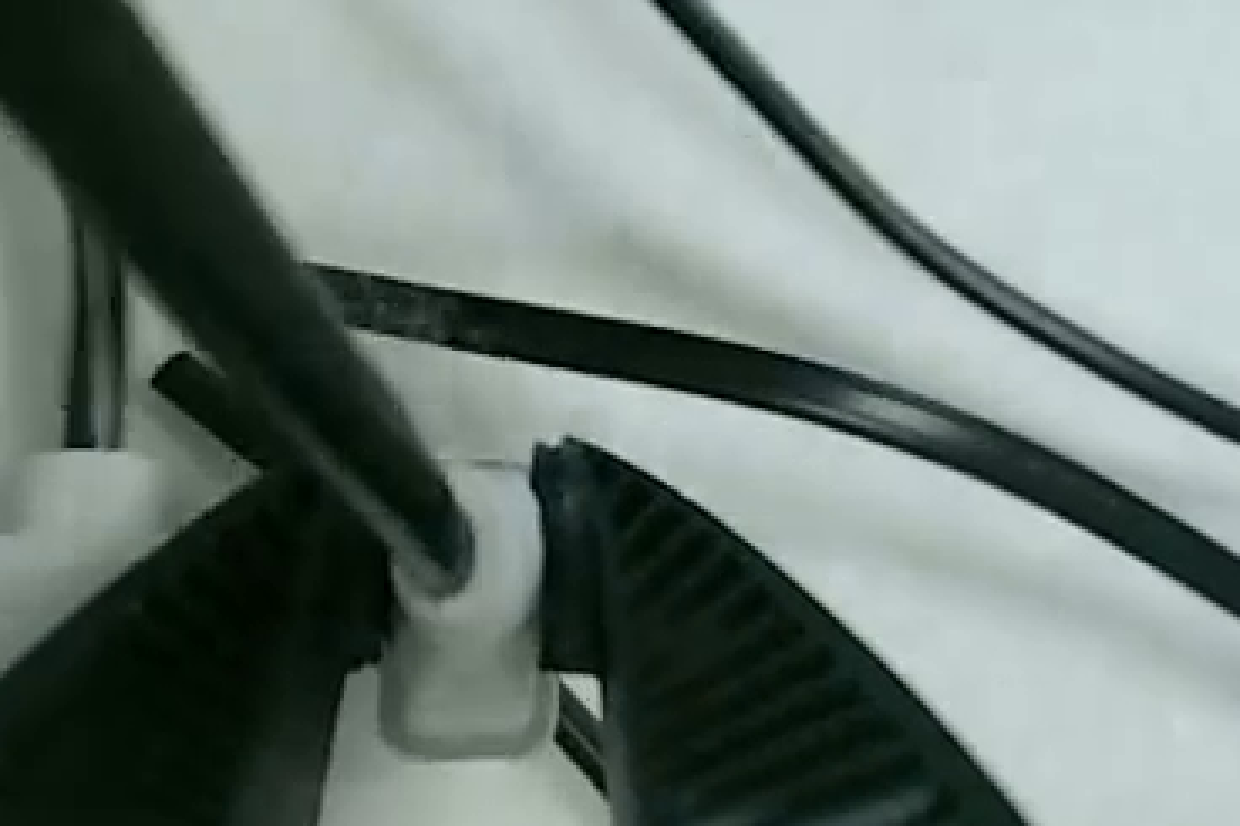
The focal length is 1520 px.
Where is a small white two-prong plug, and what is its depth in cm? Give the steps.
Pixel: (463, 622)
Edges: (468, 460), (468, 760)
Apparent size = 760 - 460 = 300 px
Real size ≈ 2.5 cm
Distance from the camera = focal length × real size / apparent size = 1520 × 2.5 / 300 = 12.7 cm
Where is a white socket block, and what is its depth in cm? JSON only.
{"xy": [35, 507], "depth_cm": 13.5}
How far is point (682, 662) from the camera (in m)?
0.102
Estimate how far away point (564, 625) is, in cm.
11.9
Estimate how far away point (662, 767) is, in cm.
9.2
